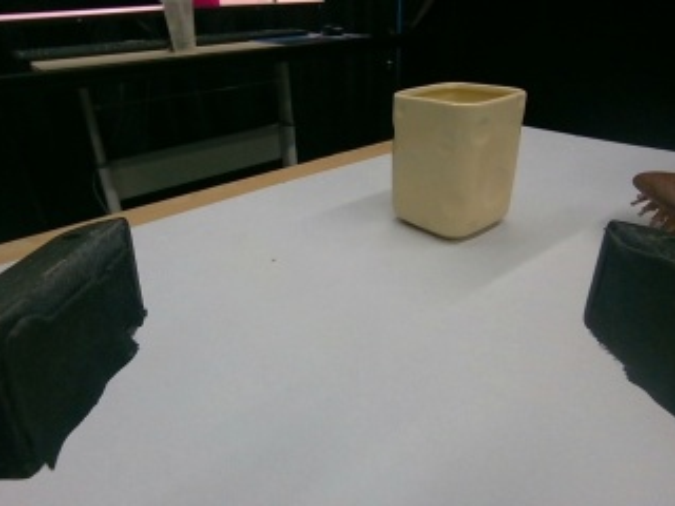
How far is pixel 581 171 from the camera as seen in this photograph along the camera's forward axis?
1.688 feet

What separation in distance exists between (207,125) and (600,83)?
177.0cm

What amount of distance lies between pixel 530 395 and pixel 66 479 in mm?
220

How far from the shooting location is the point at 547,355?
257mm

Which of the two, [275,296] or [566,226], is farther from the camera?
[566,226]

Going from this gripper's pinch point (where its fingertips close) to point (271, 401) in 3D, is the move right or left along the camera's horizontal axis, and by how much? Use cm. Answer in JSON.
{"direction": "left", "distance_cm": 4.2}

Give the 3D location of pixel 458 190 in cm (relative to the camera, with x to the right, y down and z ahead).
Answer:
(9.3, -4.8, 35.1)

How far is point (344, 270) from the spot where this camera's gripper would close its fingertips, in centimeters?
23.5

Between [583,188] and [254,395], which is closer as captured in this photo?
[254,395]

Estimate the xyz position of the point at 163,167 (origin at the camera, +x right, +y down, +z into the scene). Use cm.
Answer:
(-67.1, -32.9, 175.4)

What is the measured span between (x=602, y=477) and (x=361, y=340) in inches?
5.25

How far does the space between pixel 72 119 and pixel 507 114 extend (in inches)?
64.20

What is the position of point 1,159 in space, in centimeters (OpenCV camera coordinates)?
(-106.0, -29.6, 141.6)

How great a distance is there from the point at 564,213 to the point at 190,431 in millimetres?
363

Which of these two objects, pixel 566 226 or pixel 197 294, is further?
pixel 566 226

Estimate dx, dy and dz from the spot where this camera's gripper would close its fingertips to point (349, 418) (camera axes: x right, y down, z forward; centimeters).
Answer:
(-0.3, 7.8, 11.0)

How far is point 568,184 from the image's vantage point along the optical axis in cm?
48.2

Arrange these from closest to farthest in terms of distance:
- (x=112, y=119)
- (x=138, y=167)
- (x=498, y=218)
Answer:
(x=498, y=218) < (x=138, y=167) < (x=112, y=119)

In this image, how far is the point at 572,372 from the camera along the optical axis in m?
0.245

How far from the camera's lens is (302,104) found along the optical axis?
246.7 cm

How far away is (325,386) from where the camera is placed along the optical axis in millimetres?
241

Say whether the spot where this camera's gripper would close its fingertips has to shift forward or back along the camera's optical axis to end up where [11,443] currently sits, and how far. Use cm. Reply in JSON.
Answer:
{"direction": "back", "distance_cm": 5.3}

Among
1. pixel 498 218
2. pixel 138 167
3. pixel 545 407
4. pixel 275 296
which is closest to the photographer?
pixel 545 407

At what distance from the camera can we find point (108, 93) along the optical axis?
73.25 inches

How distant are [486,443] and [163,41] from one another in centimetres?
160.5

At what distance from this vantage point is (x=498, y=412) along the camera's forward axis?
0.223 meters

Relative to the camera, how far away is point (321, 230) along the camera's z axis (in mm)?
411
